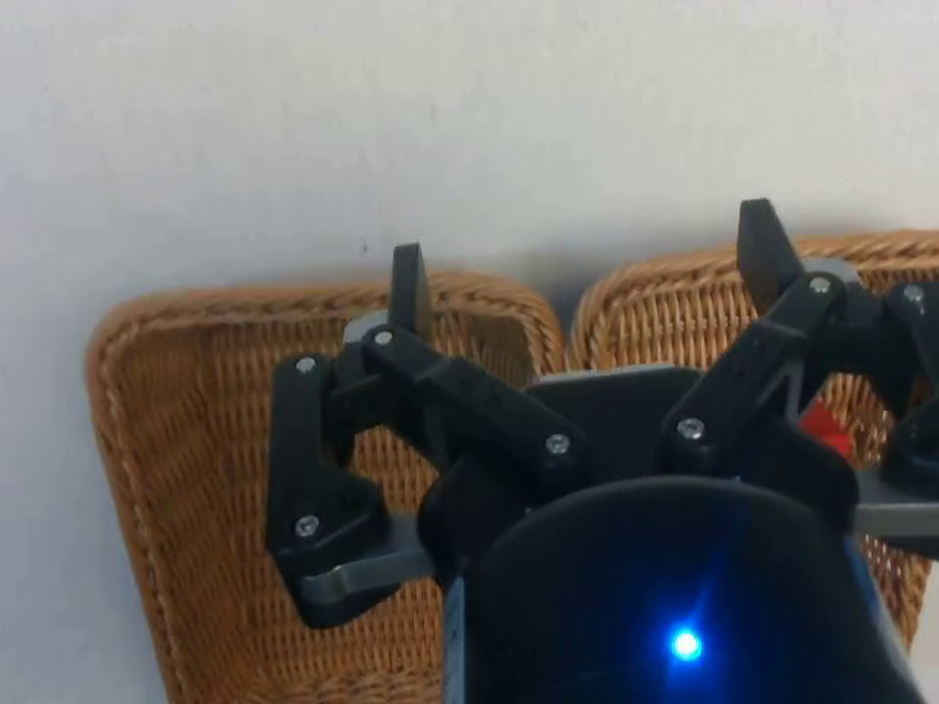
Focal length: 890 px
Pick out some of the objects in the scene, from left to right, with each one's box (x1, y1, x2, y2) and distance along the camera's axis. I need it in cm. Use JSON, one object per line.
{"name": "brown wicker basket", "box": [87, 274, 563, 704], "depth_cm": 41.3}
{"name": "brown wicker basket", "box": [568, 232, 939, 647], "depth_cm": 43.0}

